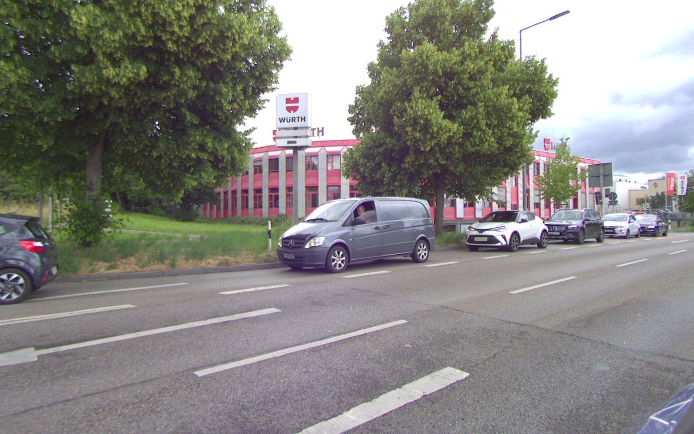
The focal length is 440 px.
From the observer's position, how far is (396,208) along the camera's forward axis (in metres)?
12.1

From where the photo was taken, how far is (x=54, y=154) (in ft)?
36.3

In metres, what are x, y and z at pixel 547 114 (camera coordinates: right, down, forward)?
(8.77, -4.36, 19.72)

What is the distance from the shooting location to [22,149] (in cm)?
1098

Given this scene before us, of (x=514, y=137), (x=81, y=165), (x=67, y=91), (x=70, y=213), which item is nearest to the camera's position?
(x=67, y=91)

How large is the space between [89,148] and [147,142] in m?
1.91

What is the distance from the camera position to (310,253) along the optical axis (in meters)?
10.3

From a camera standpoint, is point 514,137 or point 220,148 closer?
point 220,148

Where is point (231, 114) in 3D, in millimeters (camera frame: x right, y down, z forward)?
(-3112, -2665, 11512)

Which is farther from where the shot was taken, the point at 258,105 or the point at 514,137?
the point at 514,137

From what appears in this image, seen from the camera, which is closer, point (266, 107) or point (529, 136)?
point (266, 107)

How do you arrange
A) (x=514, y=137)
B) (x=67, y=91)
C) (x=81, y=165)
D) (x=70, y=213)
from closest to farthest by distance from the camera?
(x=67, y=91) → (x=70, y=213) → (x=81, y=165) → (x=514, y=137)

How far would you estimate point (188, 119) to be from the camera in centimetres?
1079

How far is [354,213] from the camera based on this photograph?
1239 cm

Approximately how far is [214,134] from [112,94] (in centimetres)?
350

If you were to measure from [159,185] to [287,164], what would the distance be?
2990 cm

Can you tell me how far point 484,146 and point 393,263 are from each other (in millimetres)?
7456

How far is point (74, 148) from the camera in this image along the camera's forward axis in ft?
35.0

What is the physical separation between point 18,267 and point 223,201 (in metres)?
42.6

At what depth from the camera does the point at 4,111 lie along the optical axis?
9.37 meters

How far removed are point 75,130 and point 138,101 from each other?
2.98 meters

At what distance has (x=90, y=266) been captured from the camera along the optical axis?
10.1 m

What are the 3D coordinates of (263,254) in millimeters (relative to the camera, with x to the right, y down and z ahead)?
(-2464, 1051, 12740)
